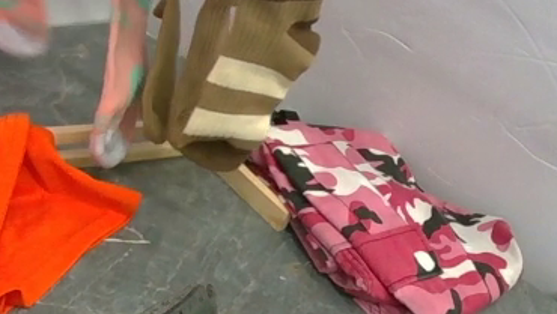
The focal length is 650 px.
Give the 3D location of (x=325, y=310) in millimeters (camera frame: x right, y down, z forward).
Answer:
(44, 140, 588)

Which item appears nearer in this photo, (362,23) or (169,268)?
(169,268)

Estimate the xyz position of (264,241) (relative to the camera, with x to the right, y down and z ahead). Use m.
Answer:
(-0.012, 0.083, 0.647)

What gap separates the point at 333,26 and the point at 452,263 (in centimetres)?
36.3

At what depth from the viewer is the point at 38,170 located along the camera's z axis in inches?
22.22

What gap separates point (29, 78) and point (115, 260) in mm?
281

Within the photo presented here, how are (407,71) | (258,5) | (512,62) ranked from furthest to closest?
1. (407,71)
2. (512,62)
3. (258,5)

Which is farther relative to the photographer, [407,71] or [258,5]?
[407,71]

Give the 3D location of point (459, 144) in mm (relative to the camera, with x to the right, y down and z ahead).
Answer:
(235, -16, 822)

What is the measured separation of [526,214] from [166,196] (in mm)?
447

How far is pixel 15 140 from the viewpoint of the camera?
55.2 centimetres

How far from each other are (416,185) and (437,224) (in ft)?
0.393

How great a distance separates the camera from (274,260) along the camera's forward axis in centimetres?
62.7

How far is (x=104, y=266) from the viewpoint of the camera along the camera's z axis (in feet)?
1.777

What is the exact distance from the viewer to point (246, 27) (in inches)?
15.99

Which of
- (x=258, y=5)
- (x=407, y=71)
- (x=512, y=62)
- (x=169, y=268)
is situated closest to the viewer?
(x=258, y=5)

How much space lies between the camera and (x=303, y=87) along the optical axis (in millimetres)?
913

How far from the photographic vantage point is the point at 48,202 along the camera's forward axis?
0.567 metres

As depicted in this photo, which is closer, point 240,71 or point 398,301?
point 240,71

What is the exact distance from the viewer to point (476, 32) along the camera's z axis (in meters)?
0.777

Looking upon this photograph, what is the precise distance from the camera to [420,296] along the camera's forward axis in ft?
1.954

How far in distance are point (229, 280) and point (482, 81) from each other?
414mm

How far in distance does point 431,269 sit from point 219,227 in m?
0.217
